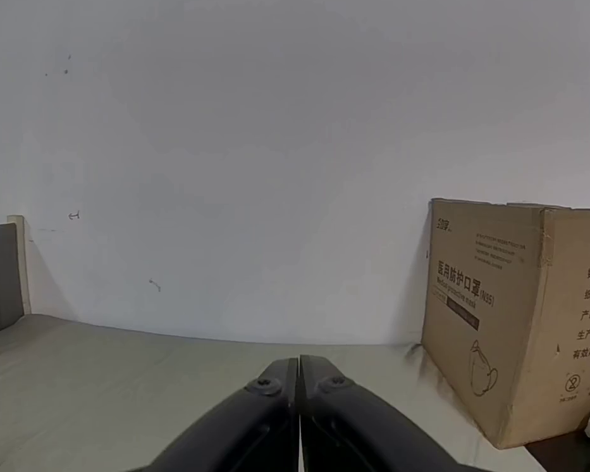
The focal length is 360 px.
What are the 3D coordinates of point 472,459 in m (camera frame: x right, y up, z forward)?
(0.337, -0.444, 0.562)

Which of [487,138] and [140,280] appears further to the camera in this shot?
[140,280]

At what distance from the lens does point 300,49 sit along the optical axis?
106.8 cm

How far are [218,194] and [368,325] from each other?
2.153 ft

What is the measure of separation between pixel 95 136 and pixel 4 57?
66.9 cm

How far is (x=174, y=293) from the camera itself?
1.178 metres

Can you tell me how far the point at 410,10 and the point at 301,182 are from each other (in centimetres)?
71.6

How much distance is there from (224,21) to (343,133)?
0.568 metres

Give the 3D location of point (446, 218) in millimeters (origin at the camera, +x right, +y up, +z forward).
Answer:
(448, 46, 1000)

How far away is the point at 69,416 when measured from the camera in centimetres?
63.6

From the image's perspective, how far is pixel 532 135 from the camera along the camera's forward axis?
1.067m

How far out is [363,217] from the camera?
113.1 centimetres

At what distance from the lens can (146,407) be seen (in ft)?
2.392

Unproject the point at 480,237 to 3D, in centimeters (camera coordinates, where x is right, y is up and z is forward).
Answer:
(43.7, -1.0, 77.7)

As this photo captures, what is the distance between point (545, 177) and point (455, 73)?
50.3 centimetres

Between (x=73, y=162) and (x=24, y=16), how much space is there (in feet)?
2.452

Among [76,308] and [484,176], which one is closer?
[484,176]

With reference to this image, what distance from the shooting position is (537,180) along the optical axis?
3.570 feet

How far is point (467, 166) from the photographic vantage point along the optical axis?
1.096 metres

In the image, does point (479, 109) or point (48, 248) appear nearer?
point (479, 109)

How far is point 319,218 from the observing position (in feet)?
3.724
